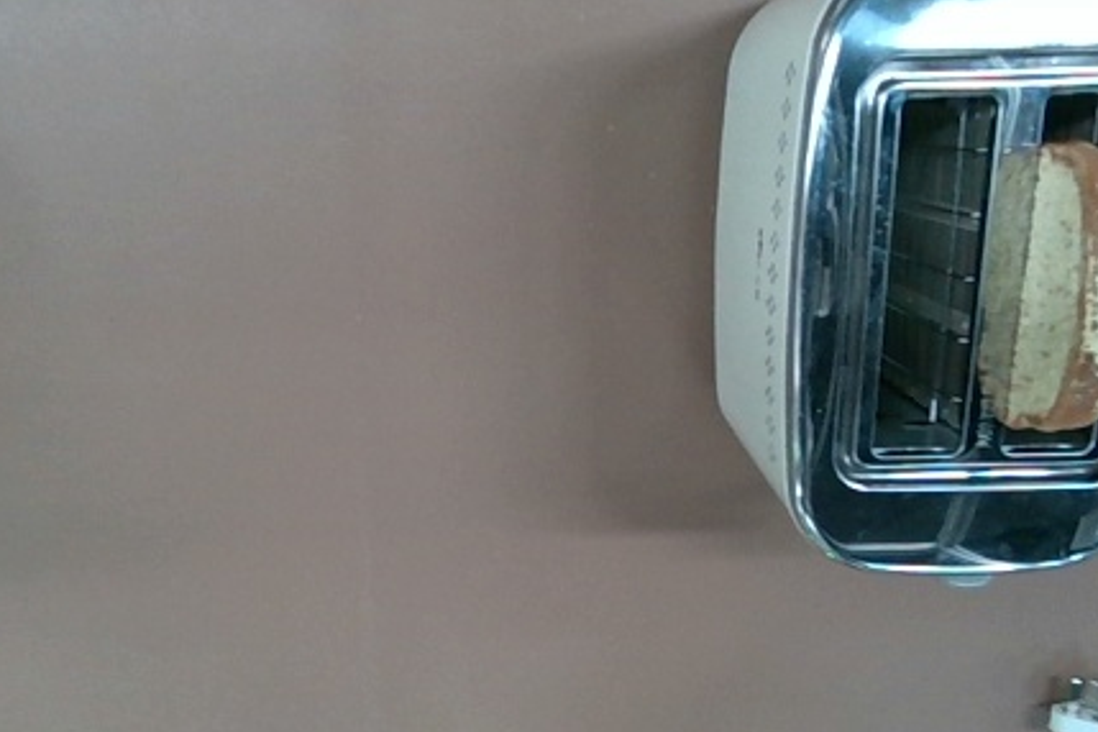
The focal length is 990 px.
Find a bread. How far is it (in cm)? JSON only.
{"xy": [1068, 203], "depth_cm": 33.9}
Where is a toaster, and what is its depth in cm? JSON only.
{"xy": [971, 47], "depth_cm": 34.9}
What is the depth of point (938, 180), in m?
0.41
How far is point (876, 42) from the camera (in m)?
0.35
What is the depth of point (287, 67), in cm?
53.0
